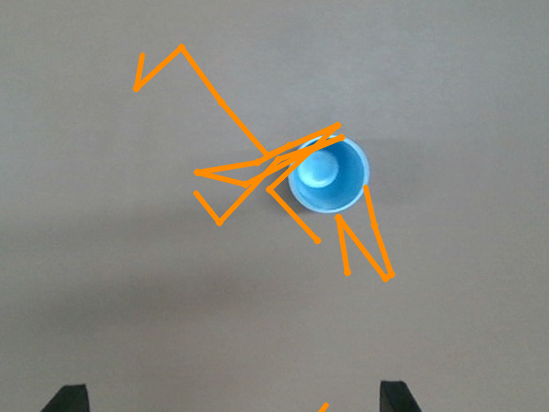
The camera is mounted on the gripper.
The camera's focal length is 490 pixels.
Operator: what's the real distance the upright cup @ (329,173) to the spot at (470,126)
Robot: They're about 17.9 cm apart.
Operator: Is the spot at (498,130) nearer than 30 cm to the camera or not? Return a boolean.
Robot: False
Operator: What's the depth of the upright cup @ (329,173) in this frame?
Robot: Roughly 59.6 cm from the viewpoint.
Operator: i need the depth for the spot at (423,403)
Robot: The spot at (423,403) sits about 64.5 cm away.
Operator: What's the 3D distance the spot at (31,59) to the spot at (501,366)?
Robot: Looks like 70.2 cm.
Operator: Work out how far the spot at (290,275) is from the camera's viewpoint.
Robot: Around 61.9 cm.
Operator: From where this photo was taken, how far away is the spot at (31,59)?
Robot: About 57.8 cm.
